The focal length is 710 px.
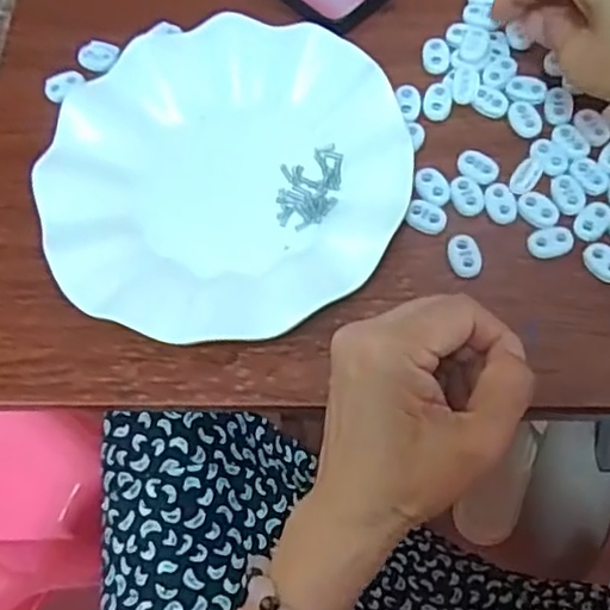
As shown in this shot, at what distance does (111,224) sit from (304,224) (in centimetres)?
10.1

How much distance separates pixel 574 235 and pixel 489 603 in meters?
0.304

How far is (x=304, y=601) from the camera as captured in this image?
11.31 inches

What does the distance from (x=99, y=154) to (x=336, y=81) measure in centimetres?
13.4

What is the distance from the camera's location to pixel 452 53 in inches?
15.81

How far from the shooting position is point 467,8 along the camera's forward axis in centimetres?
41.4

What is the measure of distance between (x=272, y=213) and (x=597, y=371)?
0.183 metres

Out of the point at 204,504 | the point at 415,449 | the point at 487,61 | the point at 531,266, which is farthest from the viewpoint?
the point at 204,504

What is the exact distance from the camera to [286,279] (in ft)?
1.179

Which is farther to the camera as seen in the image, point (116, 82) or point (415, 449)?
point (116, 82)

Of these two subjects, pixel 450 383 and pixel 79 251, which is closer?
pixel 450 383

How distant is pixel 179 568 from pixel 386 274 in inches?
8.50

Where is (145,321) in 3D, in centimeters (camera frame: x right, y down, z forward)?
(-7.5, 0.8, 35.1)

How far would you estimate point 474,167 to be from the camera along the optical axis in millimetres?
371

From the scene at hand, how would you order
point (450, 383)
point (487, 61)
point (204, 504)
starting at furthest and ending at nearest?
point (204, 504), point (487, 61), point (450, 383)

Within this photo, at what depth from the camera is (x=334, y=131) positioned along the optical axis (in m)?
0.388

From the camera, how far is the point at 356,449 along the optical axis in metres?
0.291

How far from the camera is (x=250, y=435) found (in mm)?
500

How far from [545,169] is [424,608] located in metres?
0.332

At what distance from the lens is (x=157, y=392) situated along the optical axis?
1.176 ft

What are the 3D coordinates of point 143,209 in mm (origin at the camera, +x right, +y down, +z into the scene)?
(-85, -51, 393)

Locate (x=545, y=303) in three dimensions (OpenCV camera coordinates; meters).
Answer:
(0.119, -0.001, 0.344)

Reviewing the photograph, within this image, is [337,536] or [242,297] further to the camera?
[242,297]
